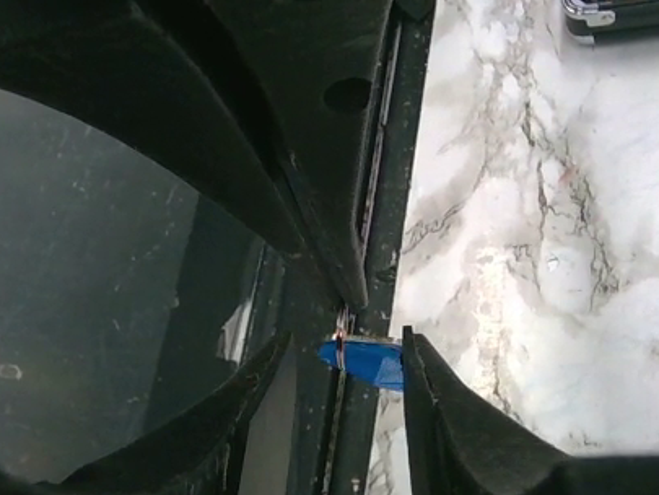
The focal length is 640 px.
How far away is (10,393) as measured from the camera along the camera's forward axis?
1.520 feet

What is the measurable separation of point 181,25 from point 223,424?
0.055 meters

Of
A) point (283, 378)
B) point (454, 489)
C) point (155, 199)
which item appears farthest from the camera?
point (155, 199)

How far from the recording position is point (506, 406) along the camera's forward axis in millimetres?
305

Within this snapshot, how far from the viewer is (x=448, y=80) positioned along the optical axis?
397 millimetres

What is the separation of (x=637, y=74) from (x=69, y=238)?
40.9cm

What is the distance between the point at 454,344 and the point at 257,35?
0.274m

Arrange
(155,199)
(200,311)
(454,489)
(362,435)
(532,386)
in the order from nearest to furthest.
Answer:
(454,489) < (532,386) < (362,435) < (200,311) < (155,199)

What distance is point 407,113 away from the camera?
15.86 inches

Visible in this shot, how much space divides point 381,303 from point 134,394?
17.3cm

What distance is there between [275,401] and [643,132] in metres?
0.288

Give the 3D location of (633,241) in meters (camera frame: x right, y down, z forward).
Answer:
(0.151, -0.003, 0.307)

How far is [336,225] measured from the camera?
0.129 metres

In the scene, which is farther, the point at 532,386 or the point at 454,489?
the point at 532,386

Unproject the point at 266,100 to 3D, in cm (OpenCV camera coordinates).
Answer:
(-0.9, -2.2, 9.5)

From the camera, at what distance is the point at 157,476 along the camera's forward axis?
0.074m

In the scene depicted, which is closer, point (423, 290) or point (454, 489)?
point (454, 489)

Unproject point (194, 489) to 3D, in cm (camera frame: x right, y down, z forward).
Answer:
(-1.4, 2.6, 6.8)

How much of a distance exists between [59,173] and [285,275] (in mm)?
254

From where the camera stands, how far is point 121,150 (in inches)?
20.19

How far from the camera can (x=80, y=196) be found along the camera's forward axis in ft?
1.685

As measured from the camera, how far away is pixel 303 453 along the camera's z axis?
348 mm

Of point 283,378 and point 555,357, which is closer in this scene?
point 283,378
